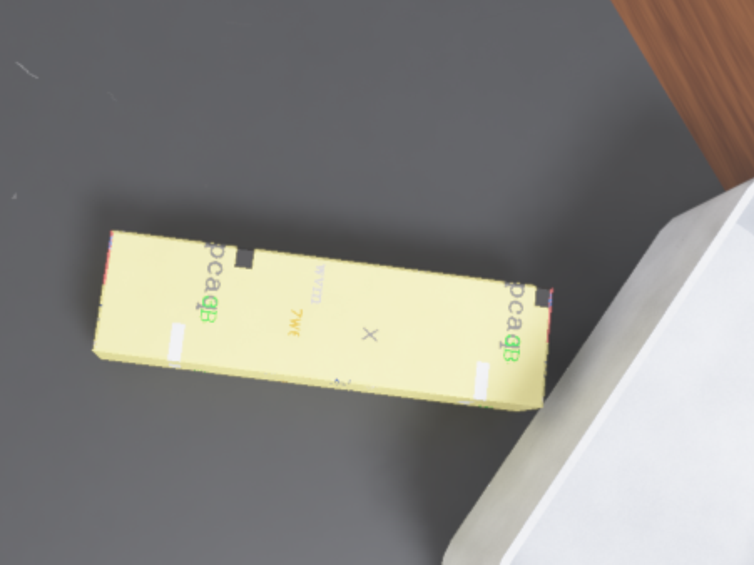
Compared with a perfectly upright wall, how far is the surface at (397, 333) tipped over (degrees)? roughly 90 deg
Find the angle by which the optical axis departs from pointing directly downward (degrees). roughly 10 deg
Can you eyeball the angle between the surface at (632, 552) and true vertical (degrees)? roughly 90 deg
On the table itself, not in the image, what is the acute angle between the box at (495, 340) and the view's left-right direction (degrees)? roughly 6 deg
